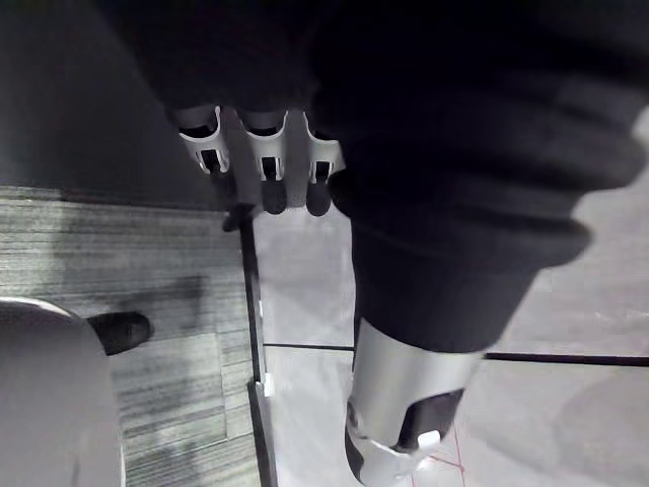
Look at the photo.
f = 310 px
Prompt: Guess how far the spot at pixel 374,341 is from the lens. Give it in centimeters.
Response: 8.3 cm.

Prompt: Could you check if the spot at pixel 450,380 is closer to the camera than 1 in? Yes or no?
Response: No.

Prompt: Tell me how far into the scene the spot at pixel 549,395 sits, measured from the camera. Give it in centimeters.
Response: 20.2 cm.

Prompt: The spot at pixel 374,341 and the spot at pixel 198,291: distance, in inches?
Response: 23.8 in.

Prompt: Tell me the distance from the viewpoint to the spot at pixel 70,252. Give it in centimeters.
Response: 51.8 cm.

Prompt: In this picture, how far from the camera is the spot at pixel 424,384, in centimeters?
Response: 8.1 cm.

